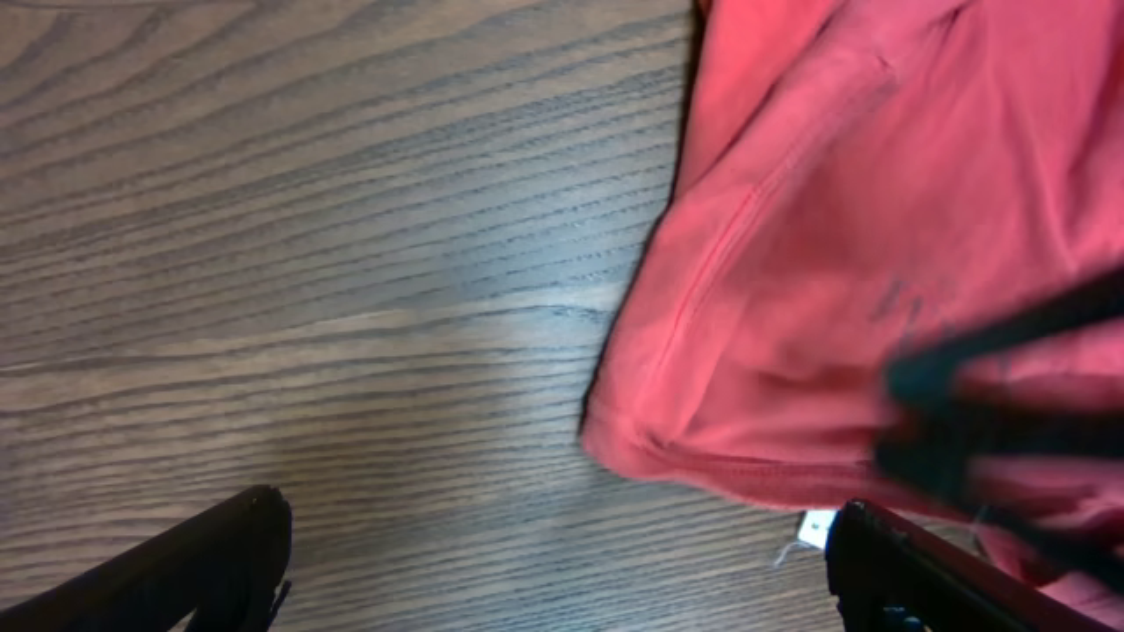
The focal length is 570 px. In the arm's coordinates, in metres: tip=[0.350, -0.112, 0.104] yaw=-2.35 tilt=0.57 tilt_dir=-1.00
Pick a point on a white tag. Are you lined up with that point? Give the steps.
White tag: at (814, 520)
Spot straight below the gripper: (516, 440)
Error right in the picture ~ 0.116 m
Error up in the picture ~ -0.031 m
Picture right, in the arm's axes = (cos(yaw), sin(yaw)) = (cos(-2.35), sin(-2.35)) = (-0.703, -0.711)
Picture up, in the arm's axes = (-sin(yaw), cos(yaw)) = (0.711, -0.703)
Move = error right * picture right + error up * picture up = 0.116 * (-0.703, -0.711) + (-0.031) * (0.711, -0.703) = (-0.104, -0.061) m
New position = tip + move = (0.350, -0.112) + (-0.104, -0.061) = (0.246, -0.173) m
Distance to move = sqrt((-0.104)**2 + (-0.061)**2) = 0.121 m
Lined up (within 0.02 m)? 0.121 >= 0.02, so no
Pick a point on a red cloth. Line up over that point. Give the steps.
Red cloth: at (900, 201)
Spot straight below the gripper: (516, 440)
Error right in the picture ~ 0.155 m
Error up in the picture ~ 0.096 m
Picture right, in the arm's axes = (cos(yaw), sin(yaw)) = (cos(-2.35), sin(-2.35)) = (-0.703, -0.711)
Picture up, in the arm's axes = (-sin(yaw), cos(yaw)) = (0.711, -0.703)
Move = error right * picture right + error up * picture up = 0.155 * (-0.703, -0.711) + 0.096 * (0.711, -0.703) = (-0.041, -0.178) m
New position = tip + move = (0.350, -0.112) + (-0.041, -0.178) = (0.309, -0.290) m
Distance to move = sqrt((-0.041)**2 + (-0.178)**2) = 0.183 m
Lined up already (within 0.02 m)? 0.183 >= 0.02, so no
